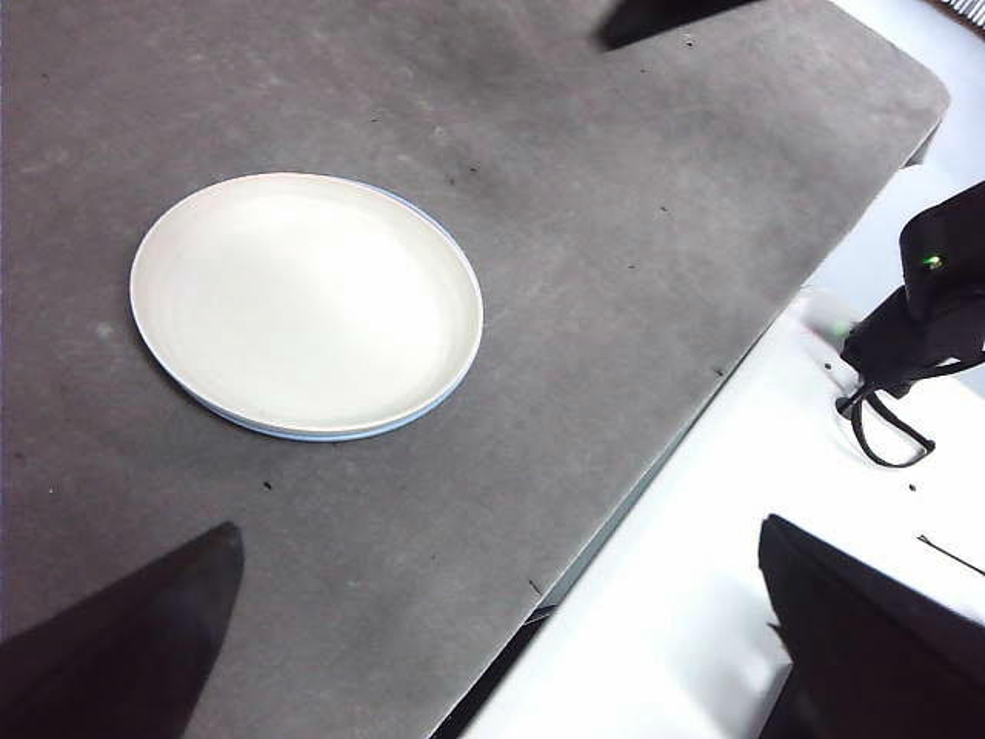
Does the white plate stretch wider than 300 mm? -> Nope
